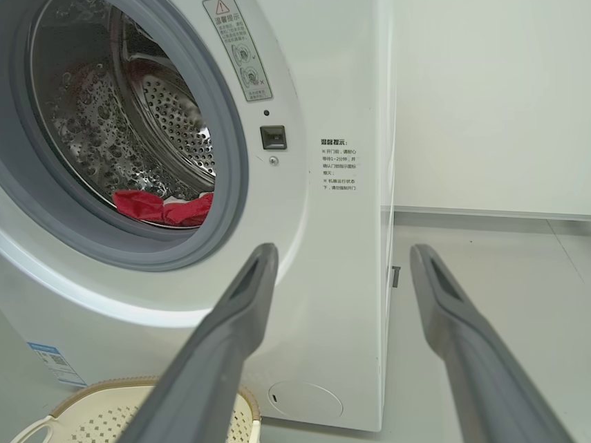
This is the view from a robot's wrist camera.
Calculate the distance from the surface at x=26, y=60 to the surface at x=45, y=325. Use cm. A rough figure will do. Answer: approximately 36cm
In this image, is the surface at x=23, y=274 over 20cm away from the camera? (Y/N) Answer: Y
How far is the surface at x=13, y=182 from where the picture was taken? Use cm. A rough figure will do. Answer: approximately 42cm
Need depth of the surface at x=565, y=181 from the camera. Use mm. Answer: approximately 784mm
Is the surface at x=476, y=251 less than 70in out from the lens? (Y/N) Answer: Y
